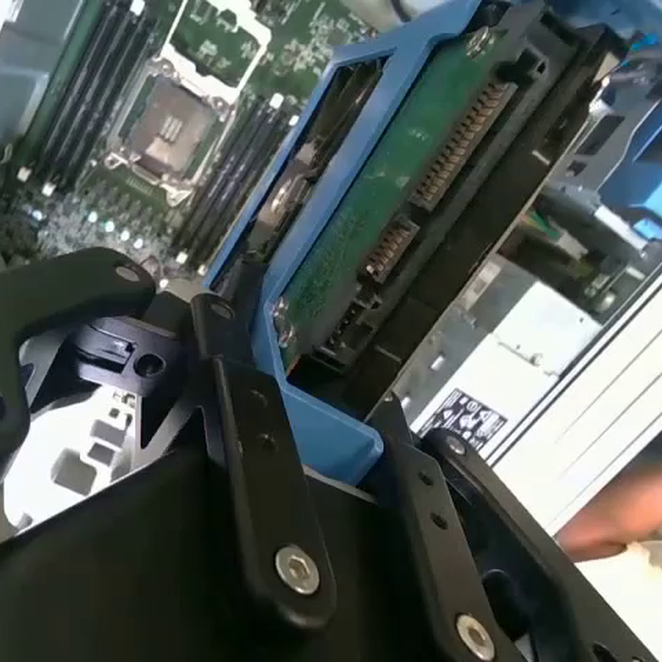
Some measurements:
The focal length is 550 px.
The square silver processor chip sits 0.423 metres from the camera.
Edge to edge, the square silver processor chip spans 0.048 metres.
